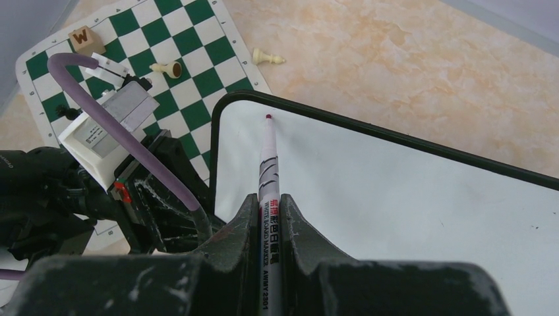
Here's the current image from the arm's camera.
<question>what depth is point (119, 31) at
(Unit: cm)</question>
<answer>43.5</answer>
<question>how far away is point (376, 47) from the camera in this shot
(Unit: cm)</question>
<answer>41.8</answer>
<question>How much distance separates the camera from point (346, 172)? (Unit: cm)</question>
<answer>18.8</answer>
<question>Point (207, 41) vs point (319, 207): how much deeper into the scene is the first? (Unit: cm)</question>
<answer>21.5</answer>
